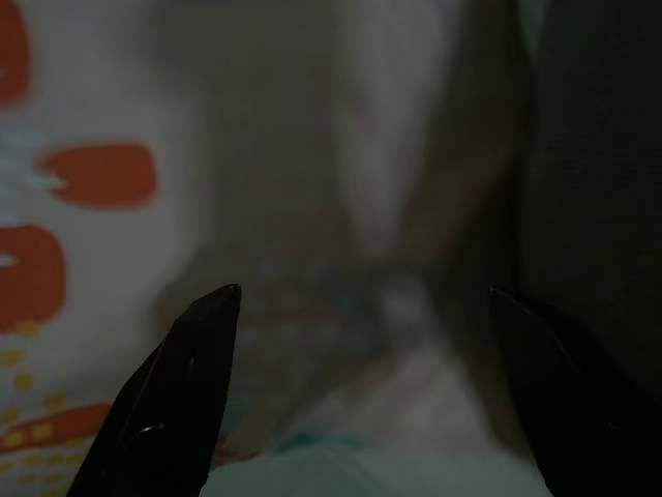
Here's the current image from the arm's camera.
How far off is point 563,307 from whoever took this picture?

9.9 cm.

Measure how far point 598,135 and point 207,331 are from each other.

9.0 cm.

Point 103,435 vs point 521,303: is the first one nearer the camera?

Yes.

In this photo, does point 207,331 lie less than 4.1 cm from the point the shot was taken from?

No.

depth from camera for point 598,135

8.6 cm.

